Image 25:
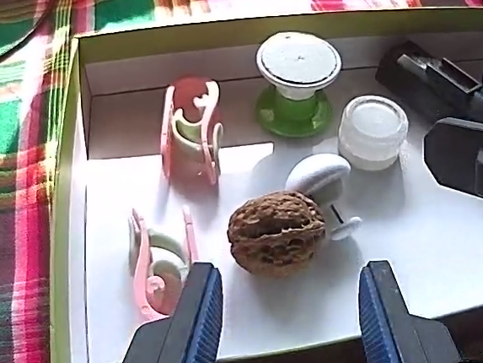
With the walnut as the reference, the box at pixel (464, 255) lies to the right in the picture.
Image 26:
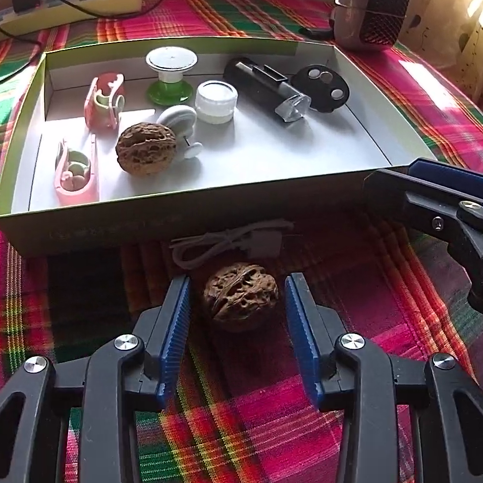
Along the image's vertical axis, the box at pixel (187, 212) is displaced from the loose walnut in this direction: up.
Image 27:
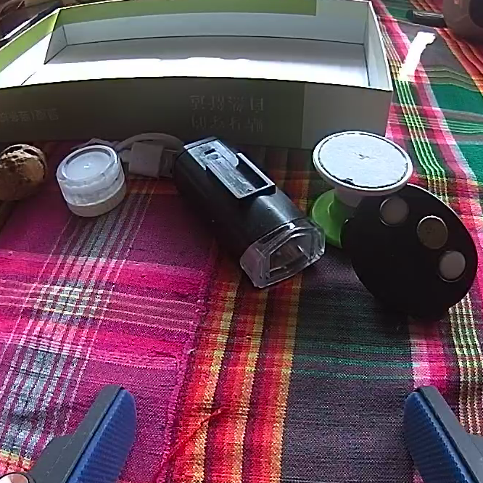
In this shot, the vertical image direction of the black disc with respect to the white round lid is down.
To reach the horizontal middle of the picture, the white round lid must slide left.
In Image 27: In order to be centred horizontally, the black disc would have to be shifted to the left.
